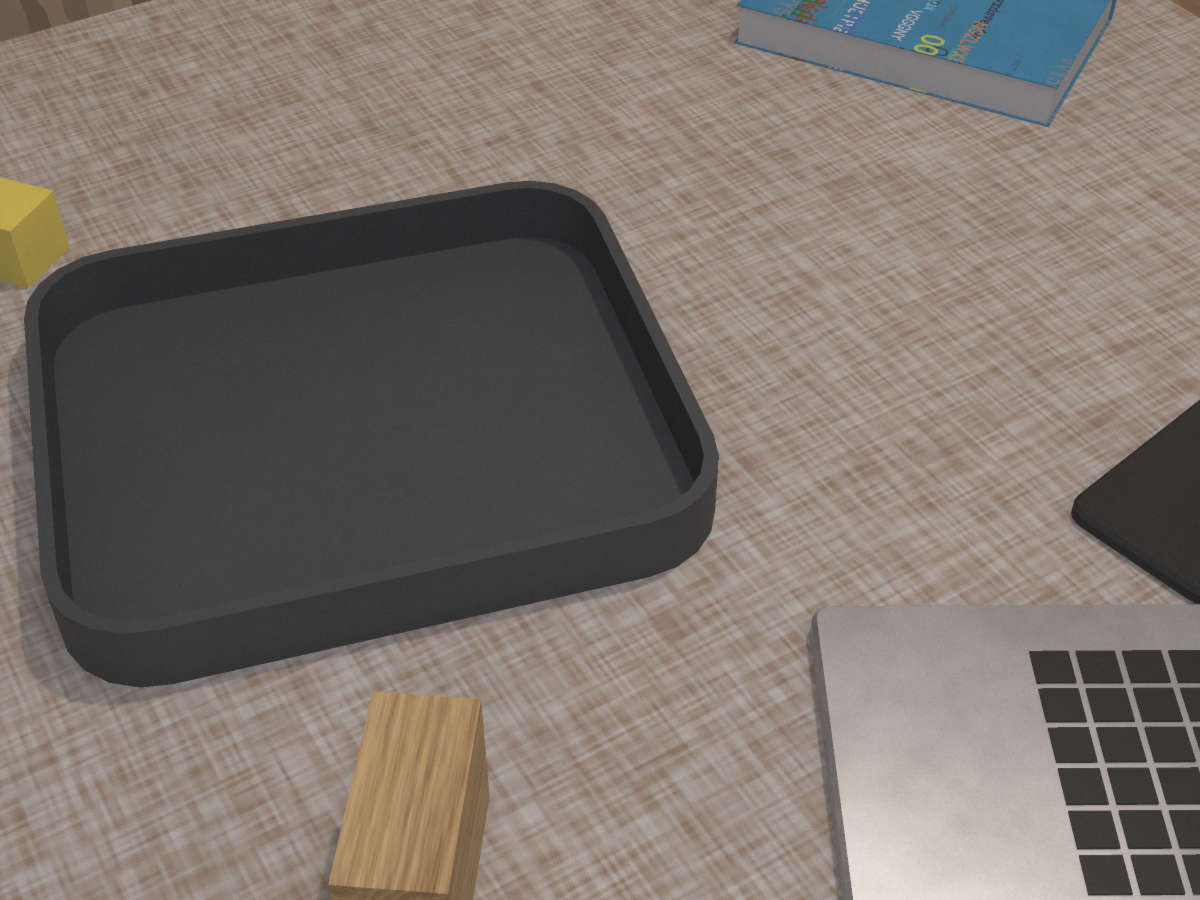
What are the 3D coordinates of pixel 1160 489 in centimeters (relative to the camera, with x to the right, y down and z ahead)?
(25.4, 1.8, 73.9)

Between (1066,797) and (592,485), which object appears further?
(592,485)

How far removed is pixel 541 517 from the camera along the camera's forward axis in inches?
28.92

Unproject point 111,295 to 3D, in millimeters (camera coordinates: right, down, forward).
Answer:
(-249, -79, 832)

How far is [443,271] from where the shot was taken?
0.86 m

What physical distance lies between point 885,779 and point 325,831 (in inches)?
8.47

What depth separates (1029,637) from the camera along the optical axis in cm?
67.4

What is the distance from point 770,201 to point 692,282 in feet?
0.28

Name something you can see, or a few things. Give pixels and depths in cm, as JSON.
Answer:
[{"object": "block", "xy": [415, 802], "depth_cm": 55.9}]

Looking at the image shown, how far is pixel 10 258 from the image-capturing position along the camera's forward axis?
33.22 inches

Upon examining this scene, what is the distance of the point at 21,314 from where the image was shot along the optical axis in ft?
2.76

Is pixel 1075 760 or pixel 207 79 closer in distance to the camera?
pixel 1075 760

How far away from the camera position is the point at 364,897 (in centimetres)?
54.0

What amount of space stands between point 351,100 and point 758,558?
0.43 metres

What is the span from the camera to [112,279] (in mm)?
826

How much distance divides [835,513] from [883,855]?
18.4cm

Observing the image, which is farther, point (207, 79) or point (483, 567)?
point (207, 79)

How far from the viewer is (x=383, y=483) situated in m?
0.75
